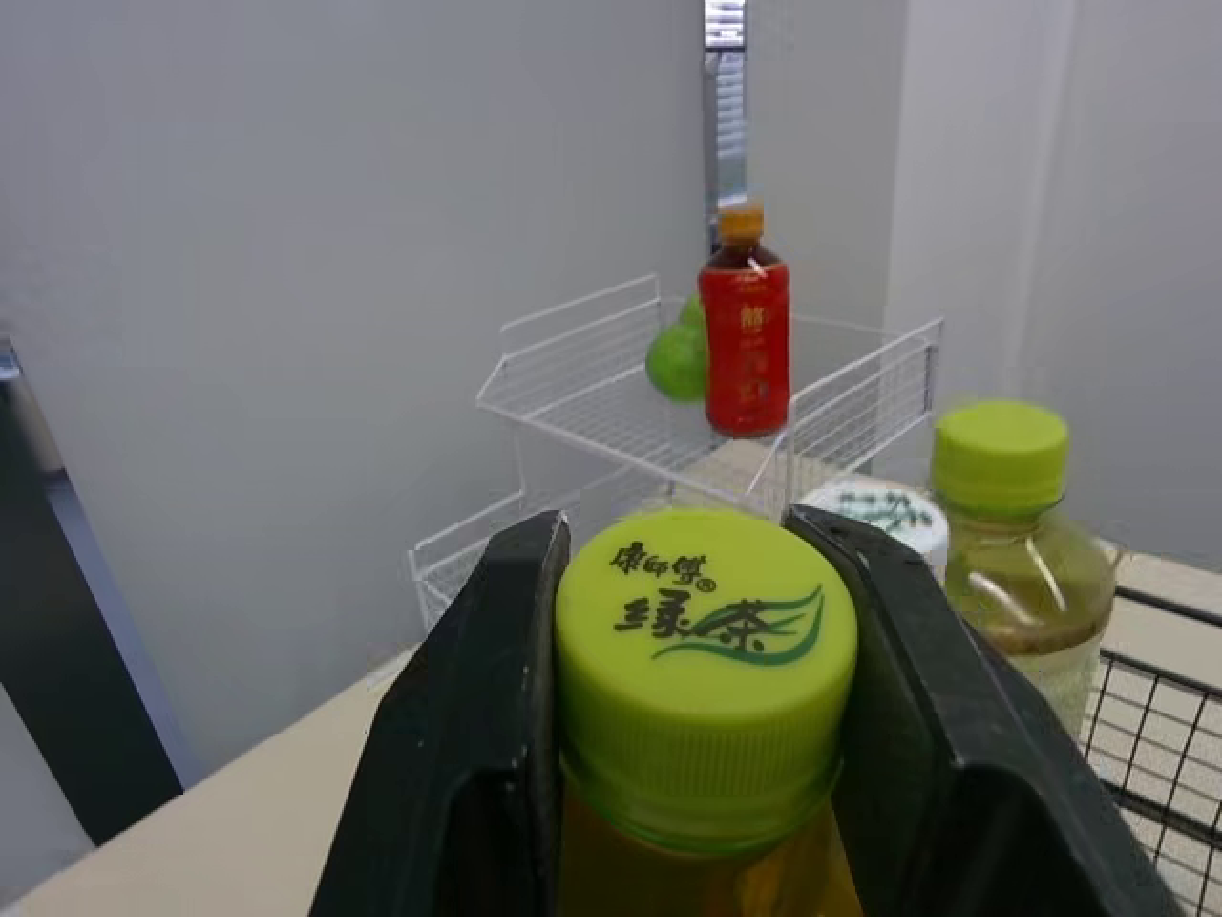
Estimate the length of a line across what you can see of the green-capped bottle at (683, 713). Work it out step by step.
Actual size ~ 2.7 cm
Edges: (560, 714), (841, 712)
Size in pixels = sqrt((841 - 560)**2 + (714 - 712)**2) = 281 px
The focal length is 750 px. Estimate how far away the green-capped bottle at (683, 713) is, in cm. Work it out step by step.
Distance = focal length * actual size / size in pixels = 750 * 2.7 / 281 = 7.2 cm
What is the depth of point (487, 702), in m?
0.06
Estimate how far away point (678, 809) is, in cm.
6.9
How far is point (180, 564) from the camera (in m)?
0.60
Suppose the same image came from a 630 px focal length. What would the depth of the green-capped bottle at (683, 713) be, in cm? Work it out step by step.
Distance = focal length * actual size / size in pixels = 630 * 2.7 / 281 = 6.1 cm
